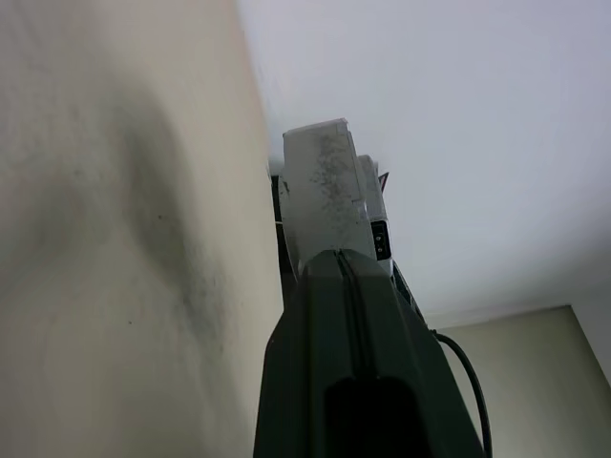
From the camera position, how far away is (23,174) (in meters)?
0.109

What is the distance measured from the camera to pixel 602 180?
95.1 cm

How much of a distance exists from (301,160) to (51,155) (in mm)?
82

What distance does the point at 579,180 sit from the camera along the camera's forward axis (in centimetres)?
94.5

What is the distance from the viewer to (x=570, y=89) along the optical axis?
31.04 inches

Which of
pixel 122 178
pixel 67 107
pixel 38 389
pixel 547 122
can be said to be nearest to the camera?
pixel 38 389

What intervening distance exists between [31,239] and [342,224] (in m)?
0.090

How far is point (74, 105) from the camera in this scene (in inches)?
5.43

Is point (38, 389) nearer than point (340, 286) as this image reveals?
No

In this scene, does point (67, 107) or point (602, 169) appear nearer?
point (67, 107)

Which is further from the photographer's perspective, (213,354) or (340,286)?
(213,354)

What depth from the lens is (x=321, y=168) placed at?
118 mm

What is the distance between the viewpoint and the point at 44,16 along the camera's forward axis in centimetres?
12.9

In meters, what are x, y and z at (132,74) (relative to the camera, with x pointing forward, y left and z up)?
(0.189, 0.088, 0.079)

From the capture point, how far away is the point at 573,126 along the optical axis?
2.729 ft

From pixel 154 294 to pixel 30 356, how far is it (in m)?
0.073

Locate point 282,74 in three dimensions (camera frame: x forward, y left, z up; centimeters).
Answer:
(67.6, 4.2, 28.1)

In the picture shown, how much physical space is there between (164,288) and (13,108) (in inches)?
4.04

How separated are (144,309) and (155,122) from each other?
0.105 meters

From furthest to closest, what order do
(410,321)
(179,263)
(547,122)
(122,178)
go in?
(547,122) → (179,263) → (122,178) → (410,321)

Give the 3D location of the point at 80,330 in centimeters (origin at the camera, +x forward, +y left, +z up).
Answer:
(12.2, 7.4, -3.3)

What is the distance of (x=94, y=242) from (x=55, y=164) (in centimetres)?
3.0

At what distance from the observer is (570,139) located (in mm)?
852
